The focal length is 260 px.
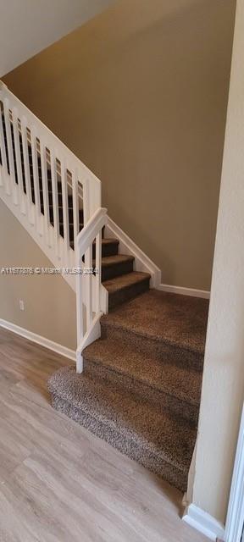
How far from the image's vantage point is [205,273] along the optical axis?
2.62 m

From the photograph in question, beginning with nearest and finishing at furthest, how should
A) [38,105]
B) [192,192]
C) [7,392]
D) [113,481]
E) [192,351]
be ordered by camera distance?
[113,481] → [192,351] → [7,392] → [192,192] → [38,105]

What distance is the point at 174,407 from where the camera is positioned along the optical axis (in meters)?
1.60

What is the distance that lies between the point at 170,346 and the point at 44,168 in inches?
68.5

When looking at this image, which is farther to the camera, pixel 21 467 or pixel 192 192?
pixel 192 192

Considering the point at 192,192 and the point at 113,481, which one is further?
the point at 192,192

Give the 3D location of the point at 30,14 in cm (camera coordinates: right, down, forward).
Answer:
(-51, -142, 146)

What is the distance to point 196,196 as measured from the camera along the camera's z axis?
100 inches

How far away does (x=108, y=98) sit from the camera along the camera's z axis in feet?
9.46

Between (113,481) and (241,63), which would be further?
(113,481)

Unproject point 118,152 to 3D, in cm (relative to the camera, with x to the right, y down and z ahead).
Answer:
(-4, -132, 293)

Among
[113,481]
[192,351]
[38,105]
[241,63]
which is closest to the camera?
[241,63]

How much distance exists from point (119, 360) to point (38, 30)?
7.10ft

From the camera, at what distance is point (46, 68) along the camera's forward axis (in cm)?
335

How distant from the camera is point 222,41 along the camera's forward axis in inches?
86.0

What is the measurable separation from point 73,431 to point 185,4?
354 cm

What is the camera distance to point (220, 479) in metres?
1.08

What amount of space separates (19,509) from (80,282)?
1226mm

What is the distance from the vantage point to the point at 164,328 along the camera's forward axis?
1.97 metres

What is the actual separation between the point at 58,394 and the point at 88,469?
1.63 ft

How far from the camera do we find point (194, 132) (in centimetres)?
244

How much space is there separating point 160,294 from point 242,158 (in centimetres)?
203

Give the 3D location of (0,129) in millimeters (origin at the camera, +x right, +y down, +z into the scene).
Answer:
(-1104, -1281, 2381)
